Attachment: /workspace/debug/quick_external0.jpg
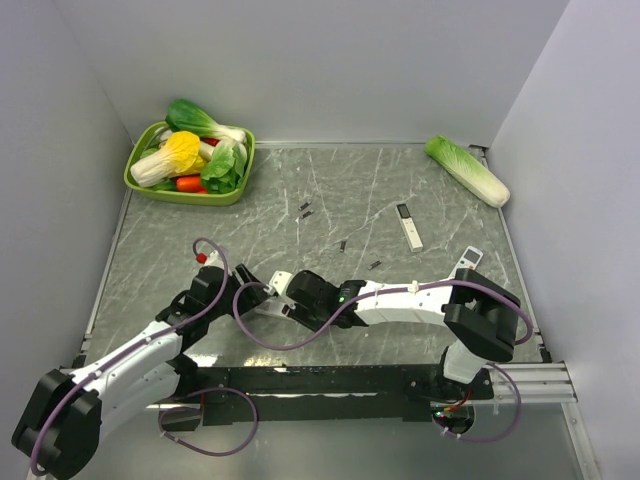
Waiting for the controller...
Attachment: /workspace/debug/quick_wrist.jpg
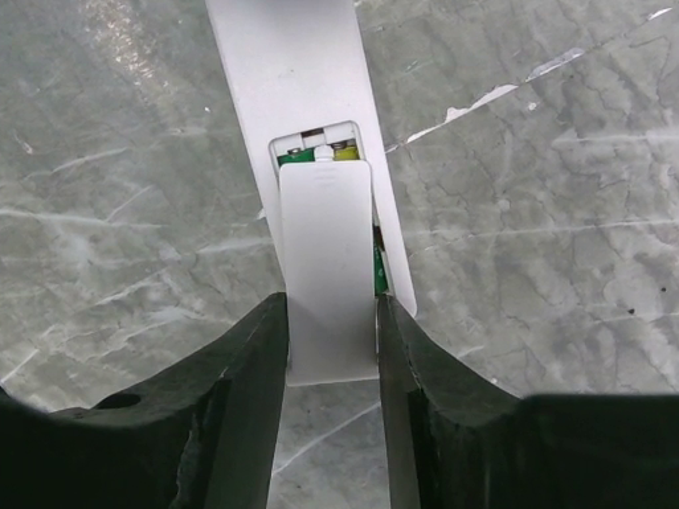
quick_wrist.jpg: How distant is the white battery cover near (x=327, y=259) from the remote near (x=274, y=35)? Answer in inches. 2.3
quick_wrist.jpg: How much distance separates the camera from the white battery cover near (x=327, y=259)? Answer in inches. 5.6
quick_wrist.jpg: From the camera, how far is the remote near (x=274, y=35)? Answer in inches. 4.9
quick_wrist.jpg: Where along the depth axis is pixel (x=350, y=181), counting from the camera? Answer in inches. 5.4
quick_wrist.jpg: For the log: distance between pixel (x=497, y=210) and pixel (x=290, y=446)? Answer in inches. 4.3
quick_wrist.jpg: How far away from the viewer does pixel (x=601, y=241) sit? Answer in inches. 6.8
